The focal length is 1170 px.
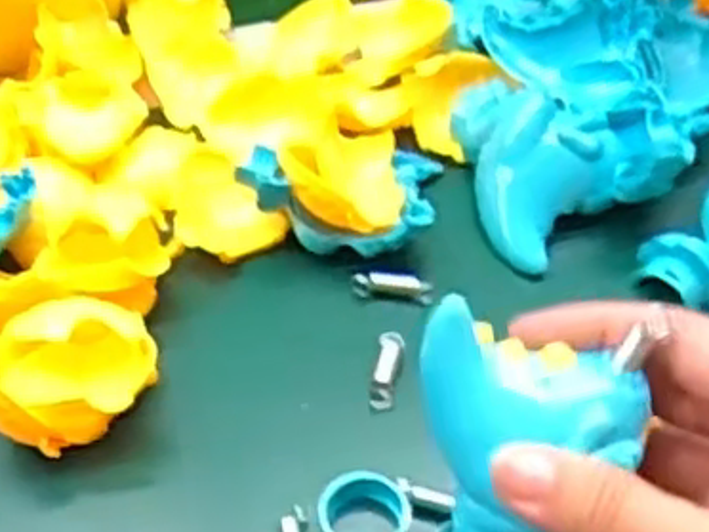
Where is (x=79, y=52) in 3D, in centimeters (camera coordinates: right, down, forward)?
(-10.8, -8.4, 45.8)

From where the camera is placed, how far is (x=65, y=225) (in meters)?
0.388

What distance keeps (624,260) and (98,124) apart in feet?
0.658

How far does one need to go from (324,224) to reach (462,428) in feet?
0.416

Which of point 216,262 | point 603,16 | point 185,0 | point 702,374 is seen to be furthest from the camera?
point 185,0

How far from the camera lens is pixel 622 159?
0.416 meters

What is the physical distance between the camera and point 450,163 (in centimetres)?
44.1

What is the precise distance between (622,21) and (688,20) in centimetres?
4.2

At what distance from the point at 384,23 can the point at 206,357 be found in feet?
0.534

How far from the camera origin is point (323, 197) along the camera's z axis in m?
0.396

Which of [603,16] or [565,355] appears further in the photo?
[603,16]

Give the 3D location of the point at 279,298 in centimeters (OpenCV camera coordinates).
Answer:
(-2.6, 1.1, 40.7)

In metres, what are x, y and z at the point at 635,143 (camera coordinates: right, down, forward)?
(0.096, -0.042, 0.418)

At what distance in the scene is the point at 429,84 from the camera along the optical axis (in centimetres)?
44.9

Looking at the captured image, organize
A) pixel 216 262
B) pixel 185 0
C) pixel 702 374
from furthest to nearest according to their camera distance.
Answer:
pixel 185 0 → pixel 216 262 → pixel 702 374

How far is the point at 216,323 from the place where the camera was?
403mm

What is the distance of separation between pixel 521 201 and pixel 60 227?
0.158 m

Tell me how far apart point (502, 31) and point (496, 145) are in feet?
0.174

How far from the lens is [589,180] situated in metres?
0.410

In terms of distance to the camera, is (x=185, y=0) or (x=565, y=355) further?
(x=185, y=0)

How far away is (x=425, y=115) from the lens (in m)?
0.448

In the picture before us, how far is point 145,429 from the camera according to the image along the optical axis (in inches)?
15.29

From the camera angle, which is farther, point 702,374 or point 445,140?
point 445,140
